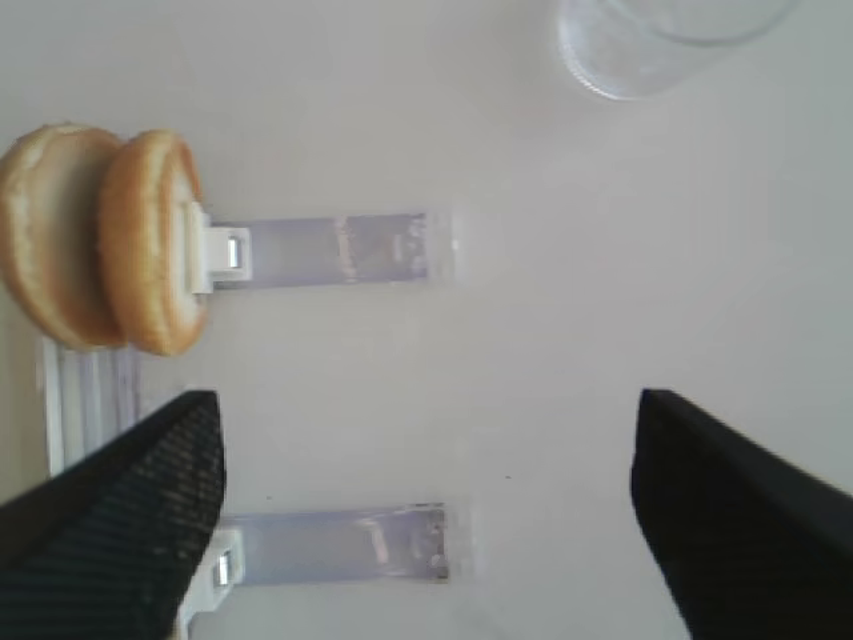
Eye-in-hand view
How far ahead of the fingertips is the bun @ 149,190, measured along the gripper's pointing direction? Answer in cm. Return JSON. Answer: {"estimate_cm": 12.7}
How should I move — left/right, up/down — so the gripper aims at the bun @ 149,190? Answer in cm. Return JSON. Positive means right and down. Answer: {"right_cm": -9.9, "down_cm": -1.9}
